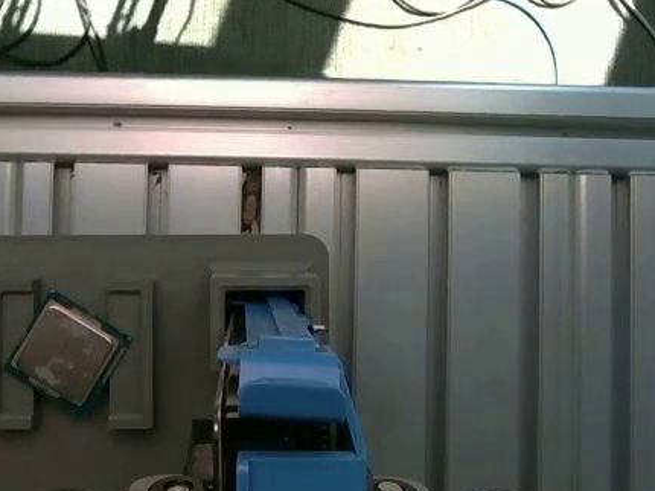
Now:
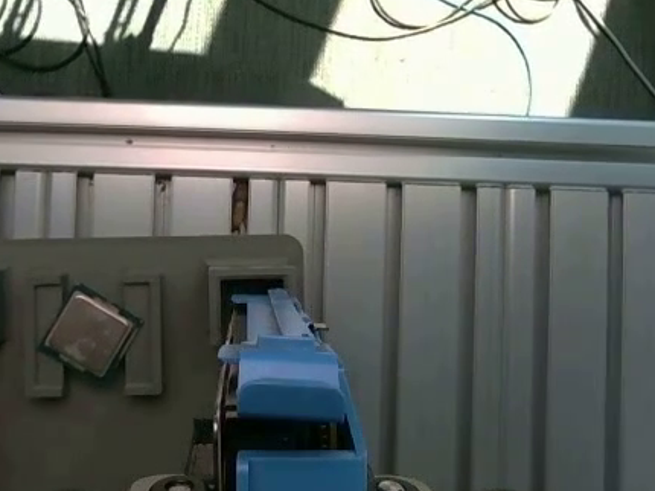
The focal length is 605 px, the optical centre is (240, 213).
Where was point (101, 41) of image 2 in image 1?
[103, 35]
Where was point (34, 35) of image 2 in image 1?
[33, 29]
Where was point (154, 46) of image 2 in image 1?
[159, 38]
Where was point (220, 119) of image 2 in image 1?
[225, 95]
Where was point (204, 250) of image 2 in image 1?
[207, 252]
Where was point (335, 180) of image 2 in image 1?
[367, 167]
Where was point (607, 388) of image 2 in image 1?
out of view
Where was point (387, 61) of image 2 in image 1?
[404, 50]
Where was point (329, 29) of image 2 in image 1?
[342, 18]
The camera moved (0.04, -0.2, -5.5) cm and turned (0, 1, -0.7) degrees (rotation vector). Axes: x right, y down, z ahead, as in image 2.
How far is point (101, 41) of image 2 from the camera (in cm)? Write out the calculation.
Match in image 1: (103, 35)
Lens distortion: small
Without the rotation = (103, 35) rotated by (0, -1, 0.7) degrees = (94, 33)
Shift in y = 33 - 41 = -8 px, too small to triangulate
Depth: about 115.6 cm
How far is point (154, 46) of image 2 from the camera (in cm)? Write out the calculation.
Match in image 1: (159, 38)
Lens distortion: small
Without the rotation = (159, 38) rotated by (0, -1, 0.7) degrees = (150, 37)
Shift in y = 37 - 46 = -9 px, too small to triangulate
Depth: about 115.9 cm
